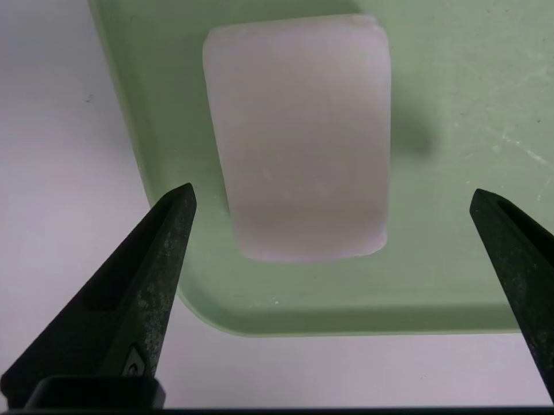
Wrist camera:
By my estimate, the spot at [377, 177] is 13 centimetres from the camera.
The spot at [251, 26] lies at a distance from the spot at [501, 359] of about 20 centimetres.
A string stretched from the spot at [346, 380] to the spot at [302, 153] would measure 15 centimetres.
Measured from the camera, the closer of the spot at [552, 362] and the spot at [251, 26] is the spot at [552, 362].
The offset in depth of the spot at [501, 359] relative to the spot at [302, 153] is 7 centimetres.
The spot at [8, 124] is at a depth of 17 centimetres.
Relative to the camera, the spot at [346, 380] sits at a depth of 21 centimetres.
